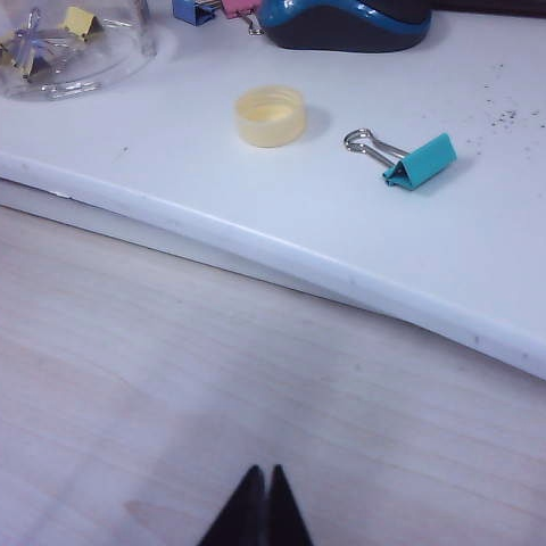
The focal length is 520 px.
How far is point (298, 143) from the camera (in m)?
0.232
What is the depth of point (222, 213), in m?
0.204
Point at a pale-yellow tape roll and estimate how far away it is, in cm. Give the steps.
Pixel: (272, 117)
Endpoints: (235, 120), (305, 113)
Size in the image = √((305 - 235)² + (120 - 113)²) = 70 px
Actual size ≈ 3.2 cm
Depth = focal length · actual size / size in the image = 520 · 3.2 / 70 = 23.8 cm
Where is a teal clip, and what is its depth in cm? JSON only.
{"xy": [420, 163], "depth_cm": 19.9}
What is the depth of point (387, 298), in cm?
17.6
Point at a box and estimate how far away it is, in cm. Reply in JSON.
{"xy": [120, 51], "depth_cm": 27.5}
